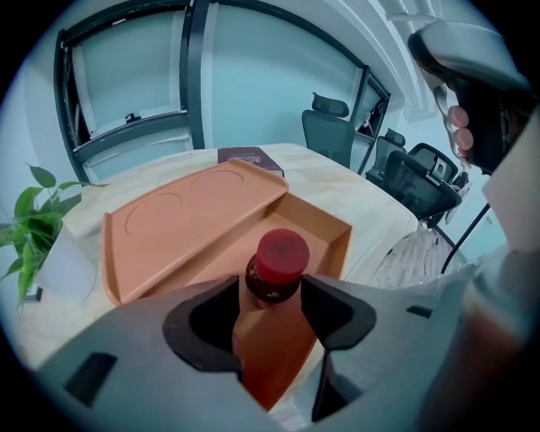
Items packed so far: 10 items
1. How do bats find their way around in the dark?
Many bats use echolocation, making high-pitched calls and listening for the echoes.
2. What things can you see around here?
There is an open orange box with a lid, a red-capped bottle, a potted plant, a dark box or book, a table, office chairs and windows.
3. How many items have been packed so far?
10 items
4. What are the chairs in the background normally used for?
They are normally used for sitting on, such as when working at a desk.
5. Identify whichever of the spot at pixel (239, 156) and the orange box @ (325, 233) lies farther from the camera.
the spot at pixel (239, 156)
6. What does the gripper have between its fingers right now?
A dark bottle with a red cap
